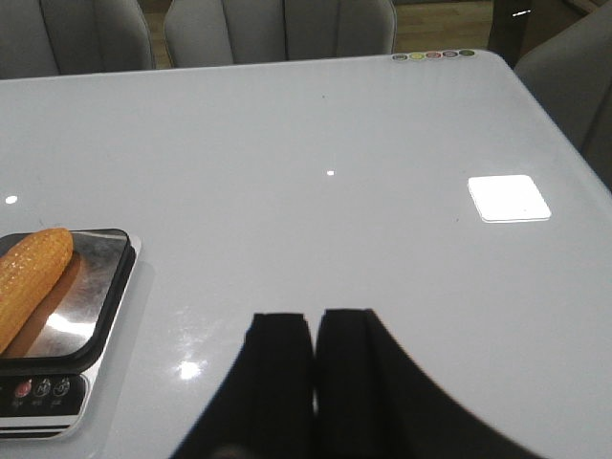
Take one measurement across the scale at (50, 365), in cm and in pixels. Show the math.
Real span ≈ 18.7 cm
Opposite edges: (24, 437), (94, 230)
Span in the image = √((94 − 24)² + (437 − 230)²) = 219 px
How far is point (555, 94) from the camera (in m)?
0.70
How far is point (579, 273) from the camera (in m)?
0.43
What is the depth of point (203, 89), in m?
0.75
